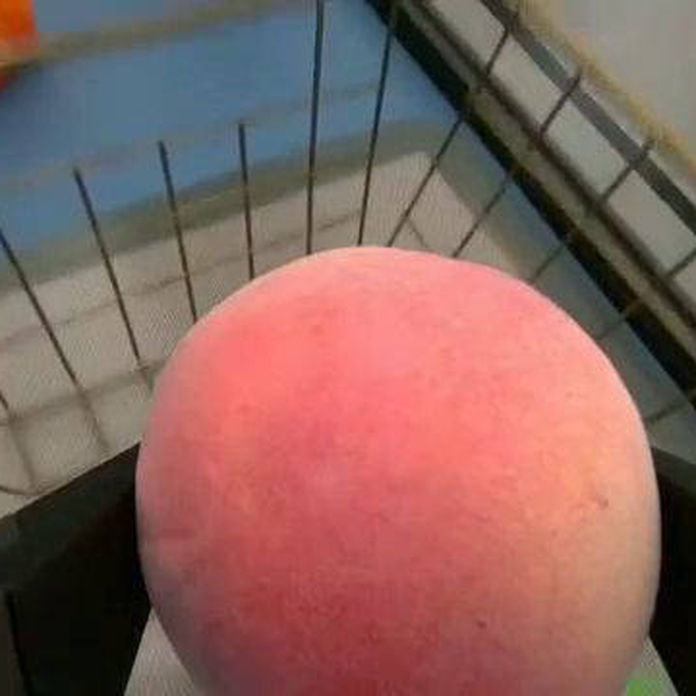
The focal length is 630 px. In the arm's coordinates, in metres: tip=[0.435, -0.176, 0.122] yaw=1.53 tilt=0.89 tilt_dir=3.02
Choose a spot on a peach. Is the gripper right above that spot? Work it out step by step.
Peach: pixel (395, 468)
Where the gripper would land: (380, 455)
Offset right in the image ~ -0.005 m, ignoring height (the point only appears right of the landing spot because of the viewpoint)
Offset up in the image ~ -0.016 m
Image right, in the arm's axes = (cos(yaw), sin(yaw)) = (cos(1.53), sin(1.53)) = (0.041, 0.999)
Image up, in the arm's axes = (-sin(yaw), cos(yaw)) = (-0.999, 0.041)
Move = offset right * image right + offset up * image up = -0.005 * (0.041, 0.999) + (-0.016) * (-0.999, 0.041) = (0.016, -0.006) m
New position = tip + move = (0.435, -0.176) + (0.016, -0.006) = (0.451, -0.182) m
Length of the move = sqrt(0.016**2 + (-0.006)**2) = 0.017 m
Lined up (within 0.02 m)? 0.017 < 0.02, so yes
